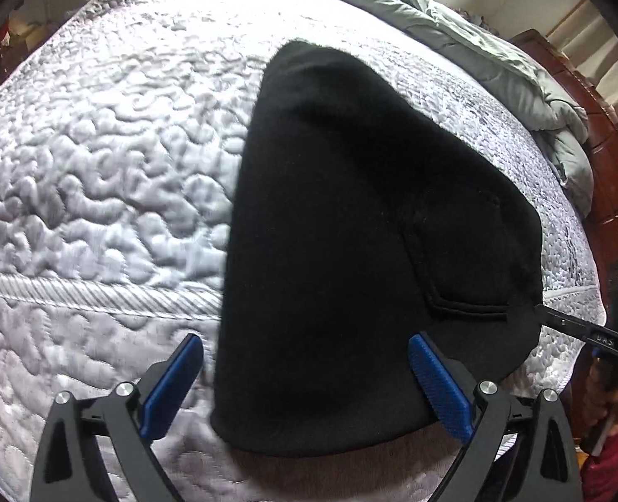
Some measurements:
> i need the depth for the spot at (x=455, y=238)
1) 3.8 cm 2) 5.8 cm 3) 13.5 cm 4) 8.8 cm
3)
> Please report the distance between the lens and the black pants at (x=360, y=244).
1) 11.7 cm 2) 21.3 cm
1)
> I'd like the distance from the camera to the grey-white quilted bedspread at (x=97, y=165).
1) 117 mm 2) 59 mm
1)
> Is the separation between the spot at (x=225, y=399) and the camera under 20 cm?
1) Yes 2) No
1)
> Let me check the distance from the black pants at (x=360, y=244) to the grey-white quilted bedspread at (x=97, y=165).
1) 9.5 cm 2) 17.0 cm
2)
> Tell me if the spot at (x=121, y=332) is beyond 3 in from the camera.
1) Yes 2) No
1)
